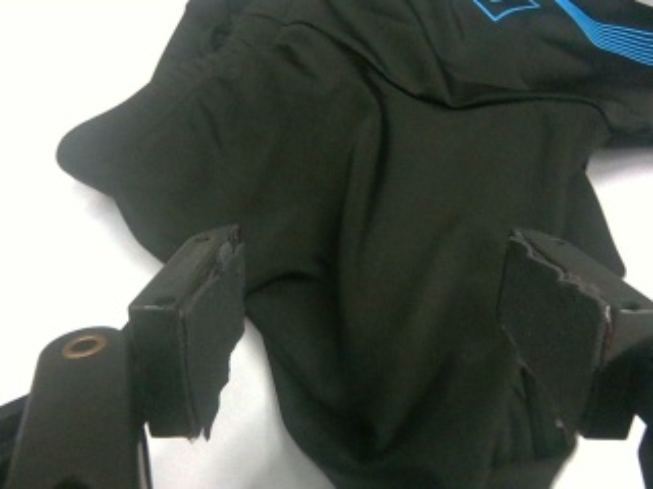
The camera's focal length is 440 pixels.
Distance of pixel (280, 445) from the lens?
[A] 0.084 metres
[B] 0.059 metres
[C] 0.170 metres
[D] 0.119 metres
[C]
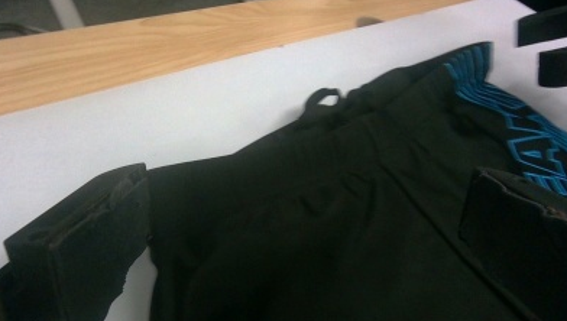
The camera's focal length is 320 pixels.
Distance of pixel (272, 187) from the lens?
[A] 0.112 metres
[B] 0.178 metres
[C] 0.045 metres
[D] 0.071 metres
[B]
